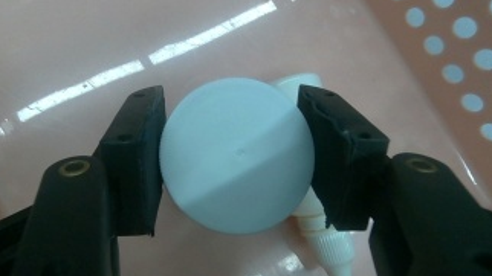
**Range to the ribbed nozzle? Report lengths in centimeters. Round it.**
Approximately 12 centimeters.

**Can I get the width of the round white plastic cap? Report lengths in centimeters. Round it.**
Approximately 4 centimeters.

